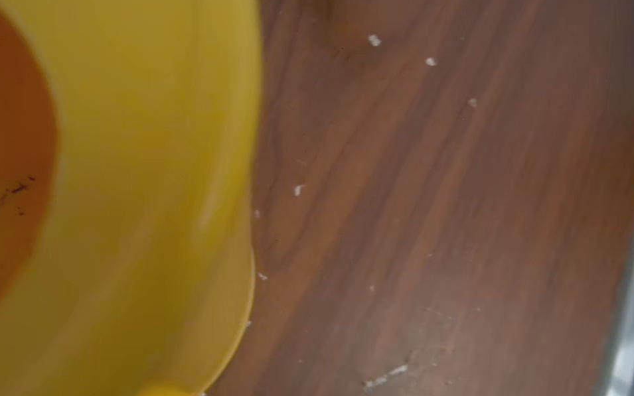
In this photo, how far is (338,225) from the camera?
0.170 meters

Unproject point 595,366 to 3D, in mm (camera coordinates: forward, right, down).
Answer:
(169, 109, 62)

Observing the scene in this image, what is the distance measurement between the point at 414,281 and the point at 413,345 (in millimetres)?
22

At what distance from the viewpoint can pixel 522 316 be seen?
0.171m

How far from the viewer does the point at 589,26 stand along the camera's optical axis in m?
0.217

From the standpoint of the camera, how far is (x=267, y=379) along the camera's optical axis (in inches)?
5.86

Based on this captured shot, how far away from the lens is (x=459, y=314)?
6.60 inches

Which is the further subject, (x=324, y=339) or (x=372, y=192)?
(x=372, y=192)

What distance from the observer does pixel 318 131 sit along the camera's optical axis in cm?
18.0

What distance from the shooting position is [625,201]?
0.192 m

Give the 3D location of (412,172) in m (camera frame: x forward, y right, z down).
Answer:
(0.182, 0.039, -0.009)

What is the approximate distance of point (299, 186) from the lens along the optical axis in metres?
0.172

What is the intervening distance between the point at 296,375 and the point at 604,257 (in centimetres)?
13.4

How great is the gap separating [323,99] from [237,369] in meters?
0.103

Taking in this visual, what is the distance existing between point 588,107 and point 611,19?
4.6cm

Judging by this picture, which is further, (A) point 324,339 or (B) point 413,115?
(B) point 413,115

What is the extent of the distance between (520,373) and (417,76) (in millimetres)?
119

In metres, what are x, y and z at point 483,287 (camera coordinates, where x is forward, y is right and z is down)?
(0.173, 0.065, 0.034)

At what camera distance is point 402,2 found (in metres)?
0.204

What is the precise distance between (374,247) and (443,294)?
0.103ft
